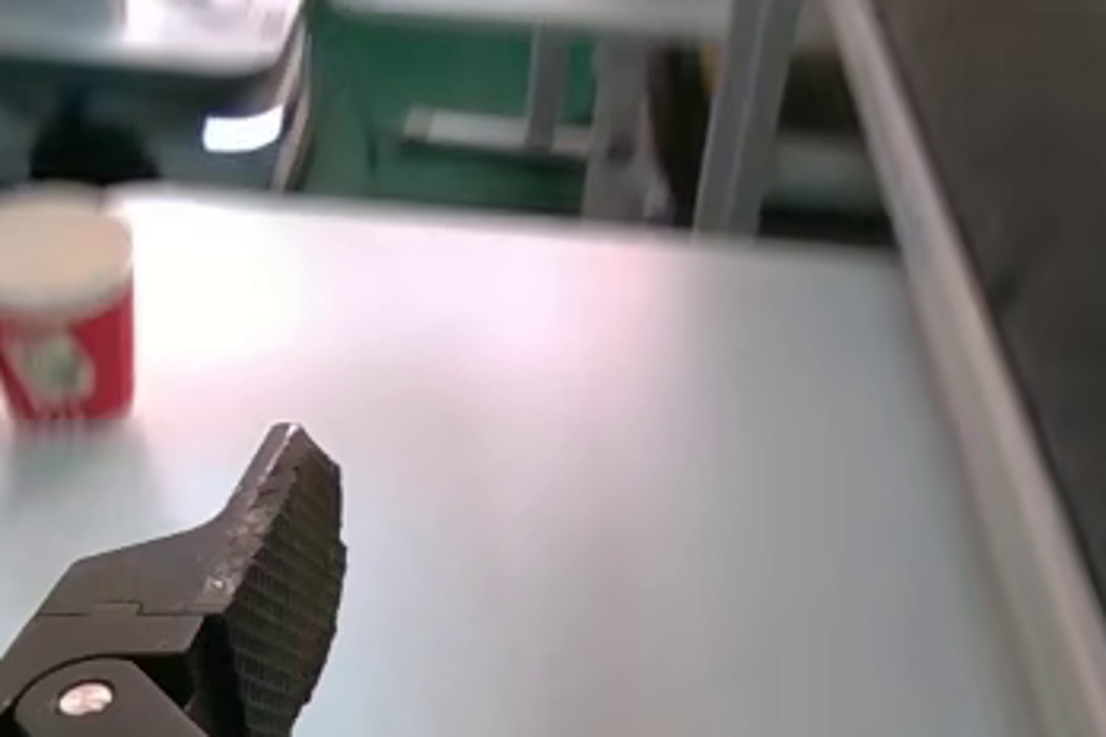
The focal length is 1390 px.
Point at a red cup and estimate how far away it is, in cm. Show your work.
Location: (52, 312)
Endpoints: (39, 189), (47, 421)
Span in the image = sqrt((47 - 39)^2 + (421 - 189)^2) = 232 px
Physical span: about 11.6 cm
Depth = focal length * physical span / span in the image = 1390 * 11.6 / 232 = 69.5 cm
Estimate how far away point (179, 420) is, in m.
0.72
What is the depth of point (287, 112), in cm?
211.2
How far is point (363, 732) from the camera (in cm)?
58.1
